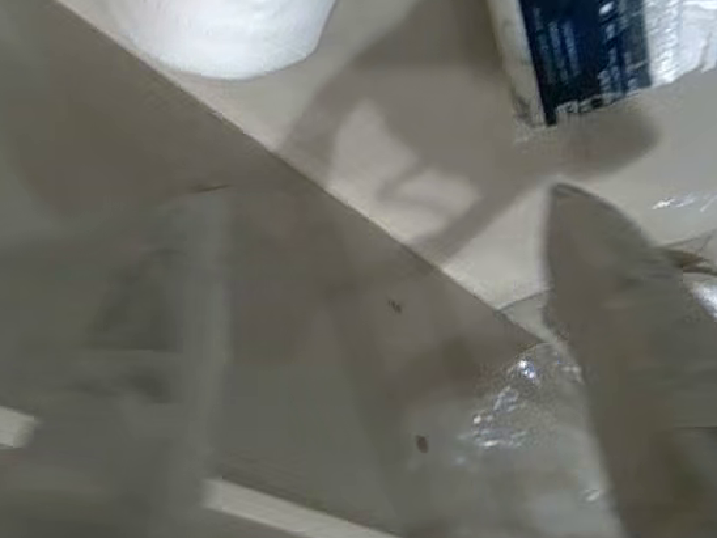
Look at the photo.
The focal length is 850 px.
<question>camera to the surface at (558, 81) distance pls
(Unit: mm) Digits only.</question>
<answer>278</answer>
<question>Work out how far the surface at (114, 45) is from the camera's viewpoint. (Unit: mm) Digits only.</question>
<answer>290</answer>
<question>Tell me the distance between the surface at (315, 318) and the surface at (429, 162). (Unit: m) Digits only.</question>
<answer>0.093</answer>
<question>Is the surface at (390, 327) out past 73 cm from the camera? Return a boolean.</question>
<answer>False</answer>
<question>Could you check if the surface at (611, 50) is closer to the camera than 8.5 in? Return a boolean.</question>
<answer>False</answer>
